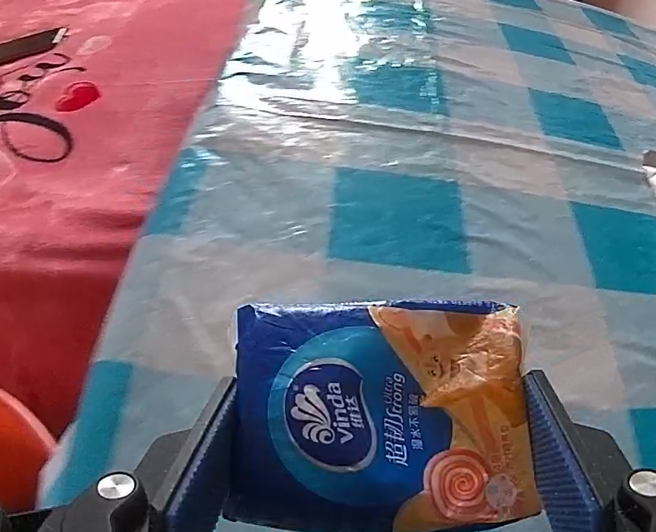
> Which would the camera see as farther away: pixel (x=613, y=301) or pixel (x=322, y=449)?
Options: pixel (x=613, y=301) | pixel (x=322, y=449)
pixel (x=613, y=301)
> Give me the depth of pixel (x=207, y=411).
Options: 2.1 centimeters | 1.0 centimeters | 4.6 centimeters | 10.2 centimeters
10.2 centimeters
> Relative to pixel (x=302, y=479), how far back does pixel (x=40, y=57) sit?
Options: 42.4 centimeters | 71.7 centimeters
42.4 centimeters
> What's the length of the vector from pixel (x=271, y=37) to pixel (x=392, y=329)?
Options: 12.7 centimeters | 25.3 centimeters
25.3 centimeters
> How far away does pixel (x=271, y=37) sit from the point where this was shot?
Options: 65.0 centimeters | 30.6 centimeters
30.6 centimeters
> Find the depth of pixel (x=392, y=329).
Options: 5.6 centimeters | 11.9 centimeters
11.9 centimeters
